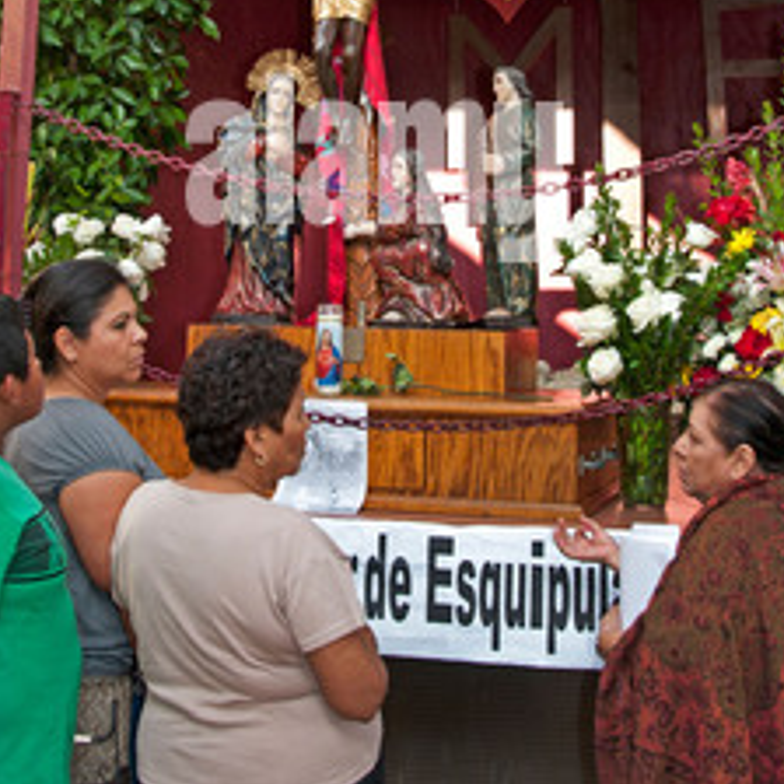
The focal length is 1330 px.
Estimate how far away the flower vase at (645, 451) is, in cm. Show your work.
Opposite edges: (645, 405), (645, 509)
Real size: about 31.2 cm
Size in the image = 509 - 405 = 104 px
Distance = focal length * real size / size in the image = 1330 * 31.2 / 104 = 399.0 cm
